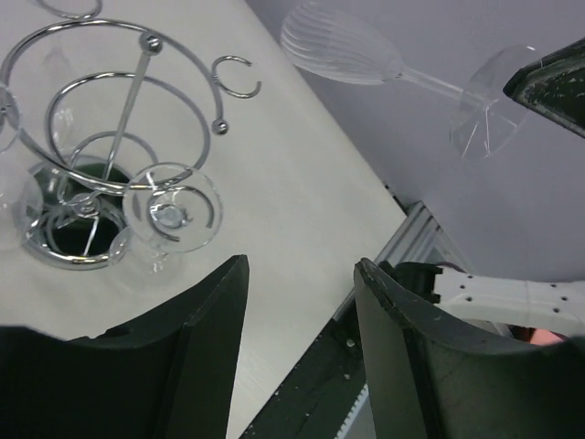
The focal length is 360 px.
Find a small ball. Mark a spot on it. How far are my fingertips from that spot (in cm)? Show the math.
Where the fingertips would meet: pixel (299, 266), depth ≈ 14.9 cm
Small ball: pixel (151, 45), depth ≈ 21.6 cm
Forward = object depth - fingertip depth = 21.6 - 14.9 = 6.7 cm
Right of the fingertips ≈ -9.0 cm
Down from the fingertips ≈ -12.6 cm
Distance = √(forward² + right² + down²) = √(6.7² + (-9.0)² + (-12.6)²) = 16.9 cm
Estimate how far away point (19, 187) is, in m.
0.414
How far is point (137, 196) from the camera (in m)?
0.249
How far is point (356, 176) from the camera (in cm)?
74.2
